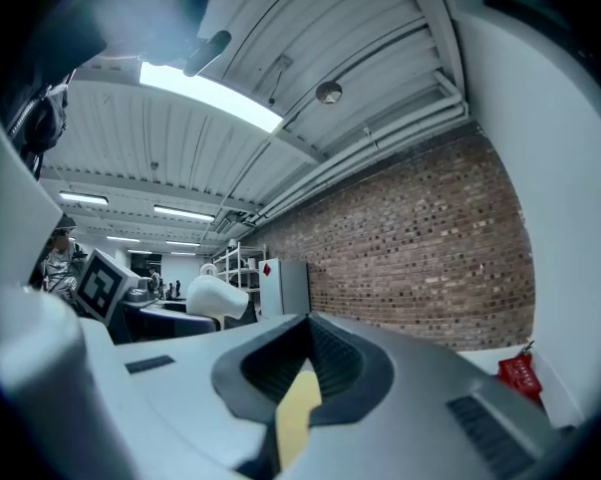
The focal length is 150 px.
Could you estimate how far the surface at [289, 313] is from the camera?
It's about 1.833 m away.

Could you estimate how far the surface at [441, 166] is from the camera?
It's about 1.049 m away.

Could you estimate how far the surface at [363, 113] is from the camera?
It's about 1.251 m away.

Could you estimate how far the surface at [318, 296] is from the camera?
It's about 2.080 m away.

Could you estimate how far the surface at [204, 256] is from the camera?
It's about 5.357 m away.

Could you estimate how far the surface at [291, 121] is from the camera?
It's about 1.393 m away.

